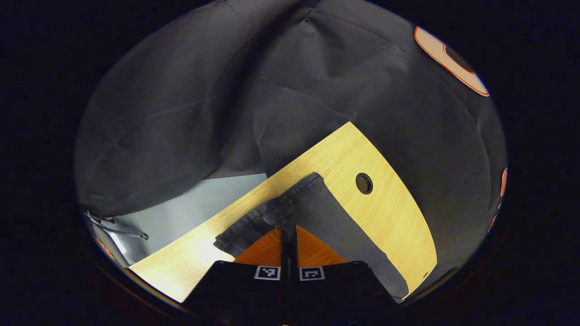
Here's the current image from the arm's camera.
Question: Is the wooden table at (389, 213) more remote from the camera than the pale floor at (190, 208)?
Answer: no

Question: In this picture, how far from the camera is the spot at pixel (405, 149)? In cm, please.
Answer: about 32.8 centimetres

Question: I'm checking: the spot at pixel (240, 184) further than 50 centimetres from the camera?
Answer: yes

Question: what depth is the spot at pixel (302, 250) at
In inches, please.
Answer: about 3.6 inches

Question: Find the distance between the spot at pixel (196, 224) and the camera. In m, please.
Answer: about 0.912 metres

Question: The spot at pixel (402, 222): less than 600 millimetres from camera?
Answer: yes

